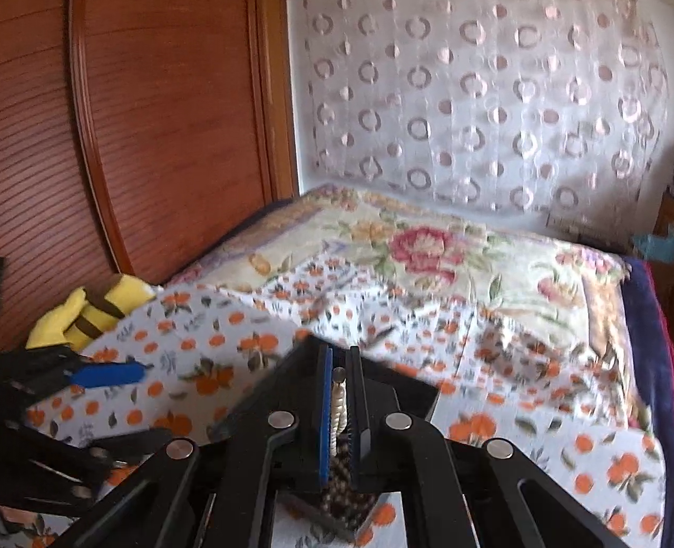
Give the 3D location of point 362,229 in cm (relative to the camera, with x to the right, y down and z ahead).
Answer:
(9.4, -16.2, 117.2)

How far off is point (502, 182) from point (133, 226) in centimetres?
186.4

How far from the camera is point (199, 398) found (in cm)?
29.1

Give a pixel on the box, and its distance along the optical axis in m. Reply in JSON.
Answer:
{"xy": [414, 395], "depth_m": 0.236}

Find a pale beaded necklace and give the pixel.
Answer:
(339,404)

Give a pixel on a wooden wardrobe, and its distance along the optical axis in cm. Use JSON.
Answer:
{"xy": [77, 132], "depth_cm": 58.9}

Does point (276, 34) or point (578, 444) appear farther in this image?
point (276, 34)

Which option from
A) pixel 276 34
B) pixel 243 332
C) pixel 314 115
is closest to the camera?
pixel 243 332

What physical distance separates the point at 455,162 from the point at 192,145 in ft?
4.877

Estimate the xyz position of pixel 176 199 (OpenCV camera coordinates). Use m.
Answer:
(-0.519, -0.241, 0.939)

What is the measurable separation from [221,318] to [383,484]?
36.4 cm

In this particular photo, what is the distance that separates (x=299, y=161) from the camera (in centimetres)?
232.4

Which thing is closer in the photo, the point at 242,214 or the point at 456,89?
the point at 242,214

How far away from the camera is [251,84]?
3.509 feet

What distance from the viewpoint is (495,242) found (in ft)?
3.449

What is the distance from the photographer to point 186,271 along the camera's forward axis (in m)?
0.897

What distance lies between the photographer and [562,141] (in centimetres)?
138.3

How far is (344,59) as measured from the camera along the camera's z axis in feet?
5.733

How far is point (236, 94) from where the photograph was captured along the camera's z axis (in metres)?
1.026

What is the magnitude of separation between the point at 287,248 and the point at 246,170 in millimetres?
426
